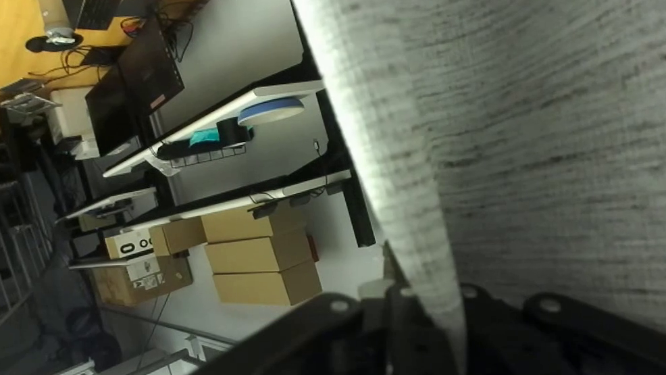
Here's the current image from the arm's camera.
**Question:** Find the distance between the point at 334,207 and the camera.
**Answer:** 2.13 m

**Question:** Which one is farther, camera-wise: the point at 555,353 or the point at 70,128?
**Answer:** the point at 70,128

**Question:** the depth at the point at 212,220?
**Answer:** 2.30 m

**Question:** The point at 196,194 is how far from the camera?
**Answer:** 2.74 m

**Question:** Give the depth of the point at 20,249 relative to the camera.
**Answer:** 3.98 m

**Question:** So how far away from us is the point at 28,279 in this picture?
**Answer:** 4.00 m

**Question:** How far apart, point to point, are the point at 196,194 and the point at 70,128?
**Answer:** 0.99 m

